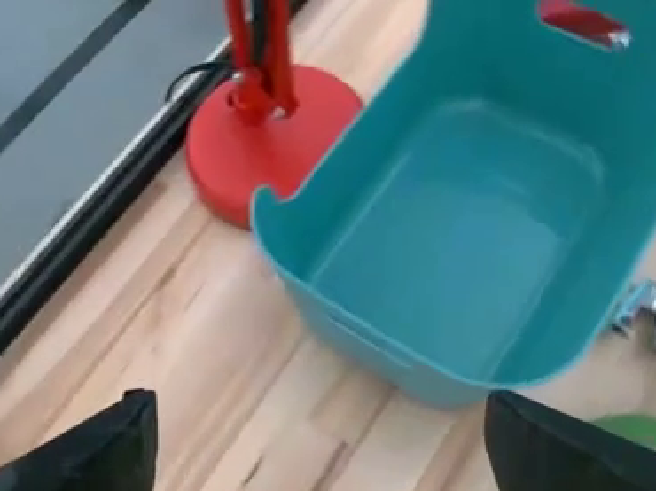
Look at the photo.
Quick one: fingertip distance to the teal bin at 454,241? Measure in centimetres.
33.7
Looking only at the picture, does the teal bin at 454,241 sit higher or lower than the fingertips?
Higher
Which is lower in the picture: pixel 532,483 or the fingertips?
Pixel 532,483
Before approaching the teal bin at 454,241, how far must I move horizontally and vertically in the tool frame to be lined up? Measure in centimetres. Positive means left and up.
-11.8, -3.2
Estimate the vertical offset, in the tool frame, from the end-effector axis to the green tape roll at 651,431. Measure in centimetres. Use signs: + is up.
-12.0
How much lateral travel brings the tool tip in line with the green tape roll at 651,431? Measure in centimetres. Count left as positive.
-21.1
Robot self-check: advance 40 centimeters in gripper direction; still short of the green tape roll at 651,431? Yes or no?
No
